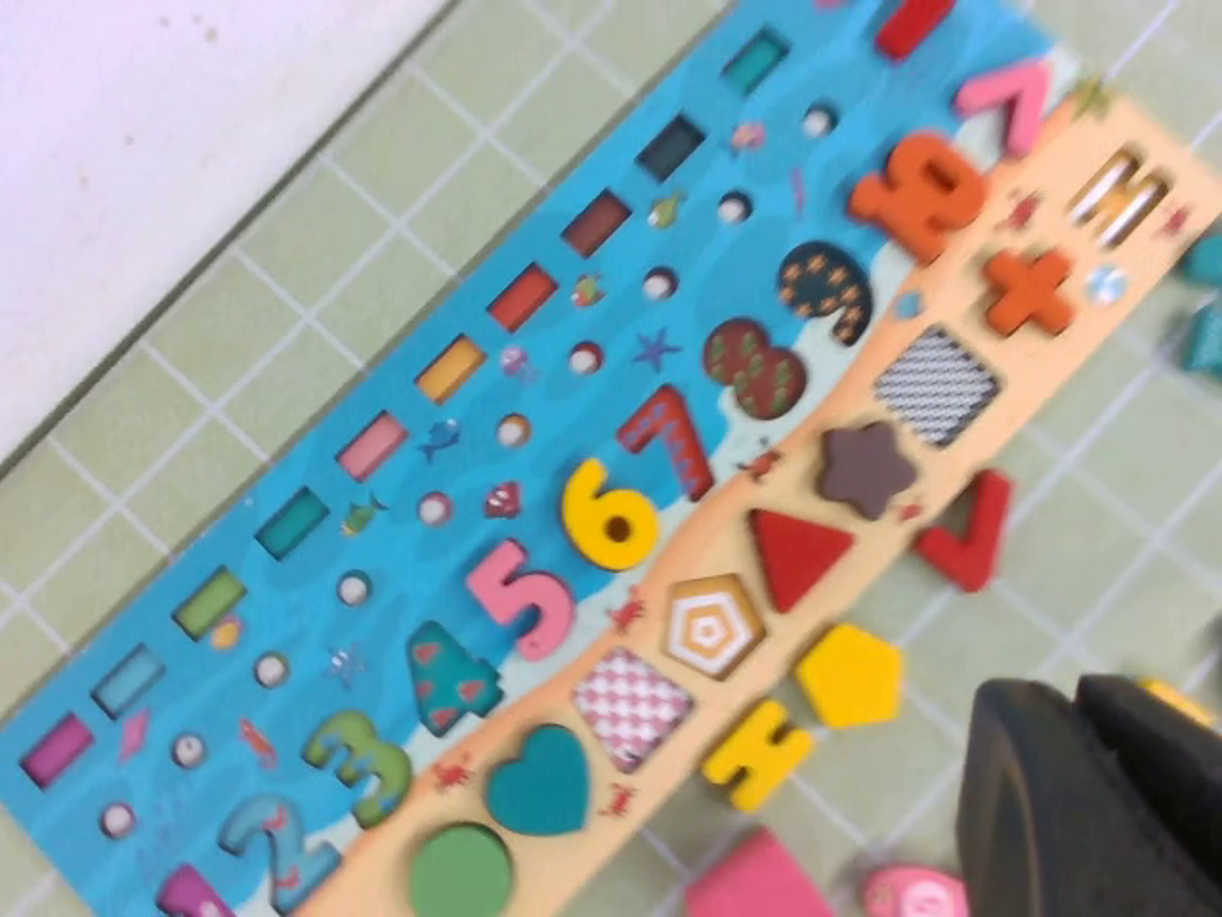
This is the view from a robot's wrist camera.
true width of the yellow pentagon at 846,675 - 3.7 centimeters.
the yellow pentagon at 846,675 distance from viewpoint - 40.4 centimeters.
